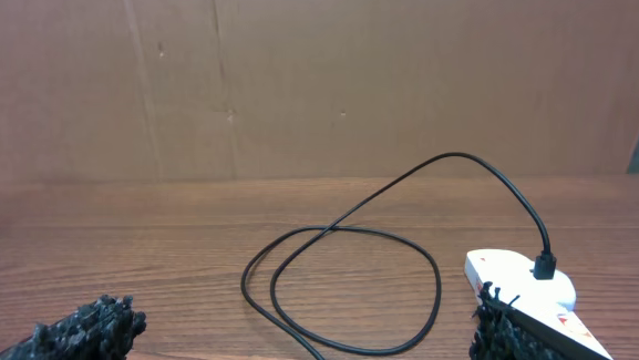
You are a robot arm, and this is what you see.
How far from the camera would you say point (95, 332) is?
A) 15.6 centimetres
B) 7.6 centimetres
B

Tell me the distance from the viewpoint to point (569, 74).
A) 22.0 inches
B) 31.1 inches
A

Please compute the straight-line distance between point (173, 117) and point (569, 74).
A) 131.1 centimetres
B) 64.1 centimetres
B

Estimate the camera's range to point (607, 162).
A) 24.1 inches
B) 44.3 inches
A

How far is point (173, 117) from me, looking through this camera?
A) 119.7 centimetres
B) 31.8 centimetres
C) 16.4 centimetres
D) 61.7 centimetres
D

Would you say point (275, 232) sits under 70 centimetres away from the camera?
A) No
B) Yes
B

